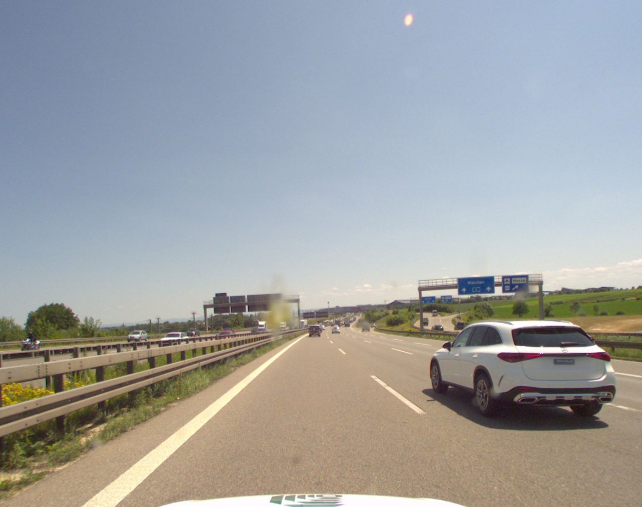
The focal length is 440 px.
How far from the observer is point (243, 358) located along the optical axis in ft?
69.7

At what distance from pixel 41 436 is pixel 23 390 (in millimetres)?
2706

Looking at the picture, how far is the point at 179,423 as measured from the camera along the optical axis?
6901 millimetres

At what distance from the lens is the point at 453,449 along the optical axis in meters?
5.38

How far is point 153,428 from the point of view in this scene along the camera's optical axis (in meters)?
6.56

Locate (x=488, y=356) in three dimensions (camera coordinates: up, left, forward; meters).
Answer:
(-1.72, -2.80, 7.42)

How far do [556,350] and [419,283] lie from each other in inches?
2456

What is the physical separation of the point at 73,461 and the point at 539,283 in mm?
70029

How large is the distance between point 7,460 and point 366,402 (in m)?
6.26

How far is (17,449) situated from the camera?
179 inches

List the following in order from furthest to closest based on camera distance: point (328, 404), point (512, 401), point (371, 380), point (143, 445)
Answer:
point (371, 380), point (328, 404), point (512, 401), point (143, 445)

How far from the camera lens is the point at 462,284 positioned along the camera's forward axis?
2606 inches

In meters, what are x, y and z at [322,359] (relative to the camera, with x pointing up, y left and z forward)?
(-5.22, -0.06, 21.71)

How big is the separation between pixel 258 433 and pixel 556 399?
12.9ft

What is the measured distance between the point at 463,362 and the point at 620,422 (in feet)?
8.55

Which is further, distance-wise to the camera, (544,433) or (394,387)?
(394,387)

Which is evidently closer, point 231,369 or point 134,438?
point 134,438

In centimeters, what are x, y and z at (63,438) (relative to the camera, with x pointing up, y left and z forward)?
(-255, 364, 579)

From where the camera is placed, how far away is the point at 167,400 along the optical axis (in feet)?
28.8

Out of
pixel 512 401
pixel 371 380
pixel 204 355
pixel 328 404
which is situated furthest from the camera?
pixel 204 355

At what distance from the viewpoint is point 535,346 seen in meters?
6.11

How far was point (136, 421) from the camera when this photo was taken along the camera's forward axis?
269 inches

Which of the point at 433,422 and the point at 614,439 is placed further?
the point at 433,422
